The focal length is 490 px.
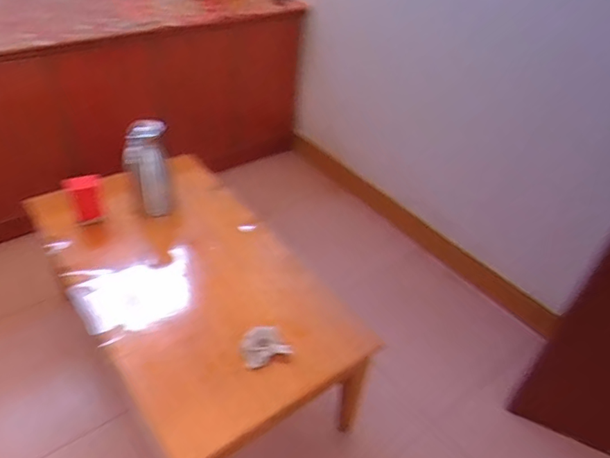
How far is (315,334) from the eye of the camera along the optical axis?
1.250m

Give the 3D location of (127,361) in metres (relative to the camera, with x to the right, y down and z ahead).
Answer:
(-0.432, 0.322, 1.193)

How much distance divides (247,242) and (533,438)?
112.4 cm

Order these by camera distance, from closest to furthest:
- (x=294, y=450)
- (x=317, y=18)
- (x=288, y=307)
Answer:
(x=288, y=307), (x=294, y=450), (x=317, y=18)

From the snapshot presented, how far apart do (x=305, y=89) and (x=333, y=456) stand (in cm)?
194.4

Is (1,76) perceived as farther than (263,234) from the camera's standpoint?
Yes

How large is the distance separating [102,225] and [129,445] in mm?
702

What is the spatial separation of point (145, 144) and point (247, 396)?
817 mm

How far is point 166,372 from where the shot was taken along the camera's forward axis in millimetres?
1182

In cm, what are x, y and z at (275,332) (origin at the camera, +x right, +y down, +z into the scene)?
(-7.4, 26.1, 123.6)

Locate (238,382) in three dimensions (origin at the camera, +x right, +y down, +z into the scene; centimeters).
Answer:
(-16.2, 37.5, 119.9)

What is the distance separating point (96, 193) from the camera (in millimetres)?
1565

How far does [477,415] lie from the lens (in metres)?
1.643

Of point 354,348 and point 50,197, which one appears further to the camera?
point 50,197

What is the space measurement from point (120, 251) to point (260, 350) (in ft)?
2.310

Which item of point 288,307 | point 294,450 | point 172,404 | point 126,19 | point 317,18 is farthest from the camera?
point 317,18

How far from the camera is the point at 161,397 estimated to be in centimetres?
115.2

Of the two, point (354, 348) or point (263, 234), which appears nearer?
point (354, 348)

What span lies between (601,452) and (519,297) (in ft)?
2.135

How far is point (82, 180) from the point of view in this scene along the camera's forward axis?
5.202ft

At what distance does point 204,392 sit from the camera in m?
1.184

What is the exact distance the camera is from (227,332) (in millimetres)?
1302

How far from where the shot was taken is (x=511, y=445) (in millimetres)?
1563
